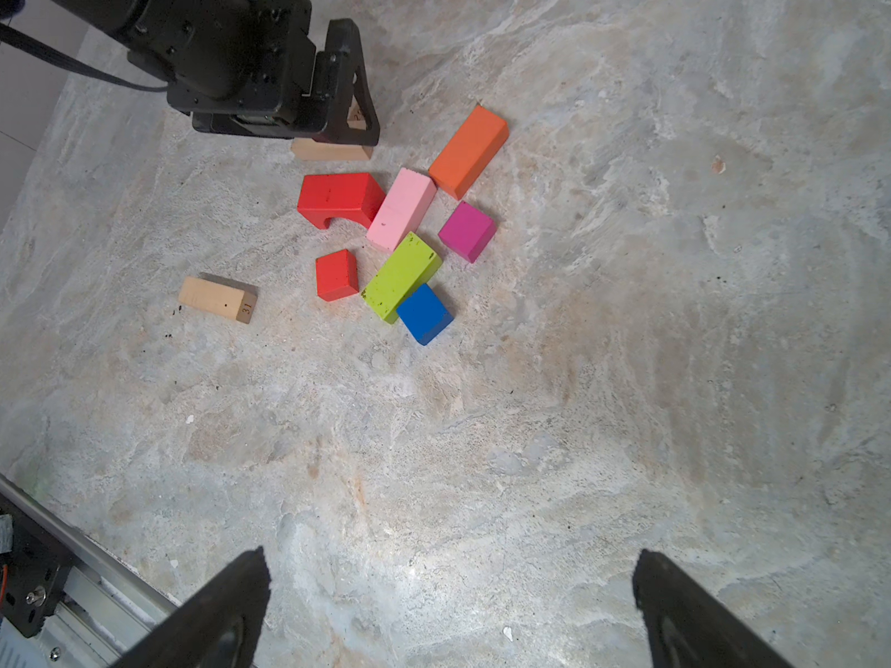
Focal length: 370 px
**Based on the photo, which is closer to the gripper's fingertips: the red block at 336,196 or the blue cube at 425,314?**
the blue cube

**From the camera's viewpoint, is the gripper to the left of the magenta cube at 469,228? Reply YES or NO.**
YES

